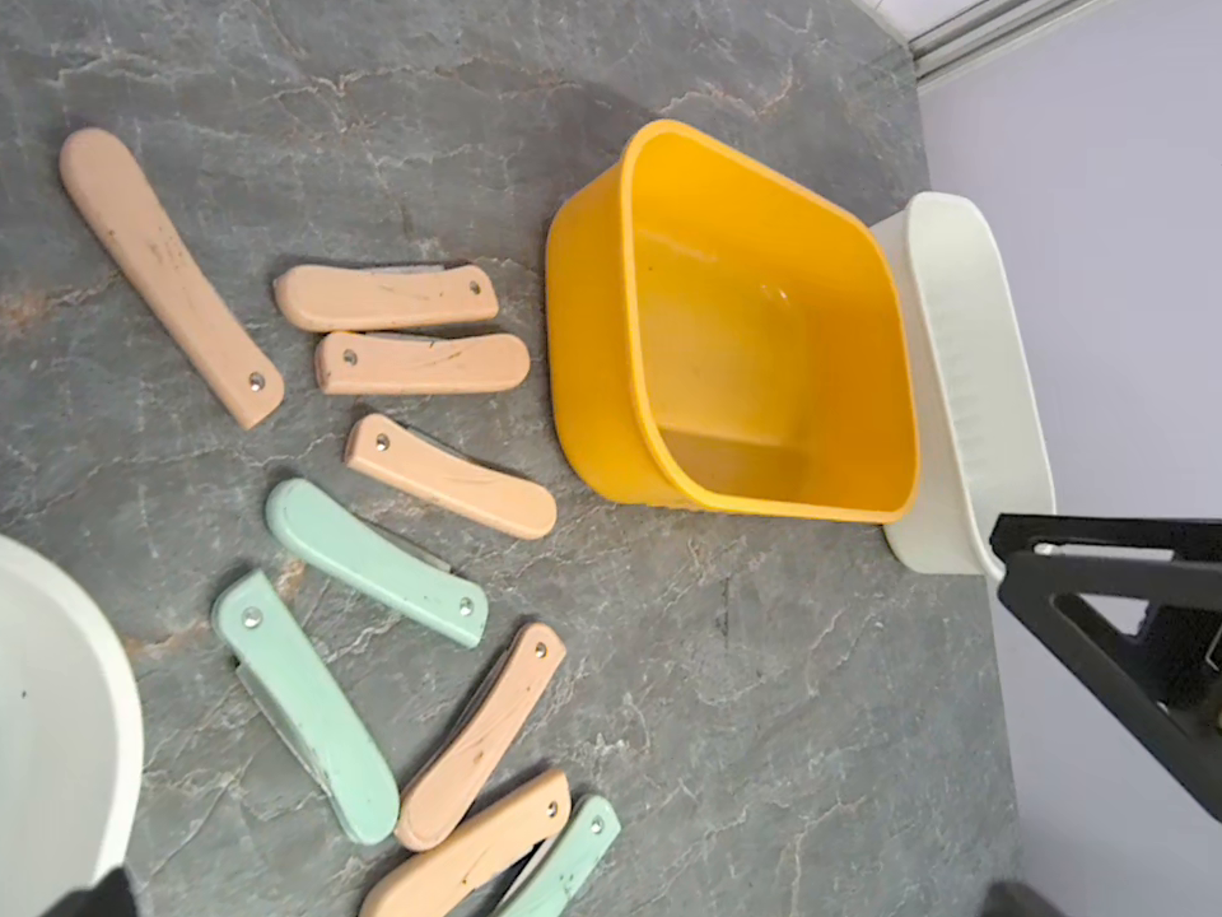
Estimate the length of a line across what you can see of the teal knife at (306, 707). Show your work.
Physical span ~ 9.7 cm
Edge pixels: (228, 589), (390, 833)
Apparent span = sqrt((390 - 228)**2 + (833 - 589)**2) = 293 px
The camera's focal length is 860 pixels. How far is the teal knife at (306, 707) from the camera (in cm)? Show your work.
Distance = focal length * physical span / apparent span = 860 * 9.7 / 293 = 28.5 cm
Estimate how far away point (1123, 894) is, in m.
0.68
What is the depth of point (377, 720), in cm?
31.2
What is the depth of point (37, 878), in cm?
22.5
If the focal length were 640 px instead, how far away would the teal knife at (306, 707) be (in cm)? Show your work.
Distance = focal length * physical span / apparent span = 640 * 9.7 / 293 = 21.2 cm
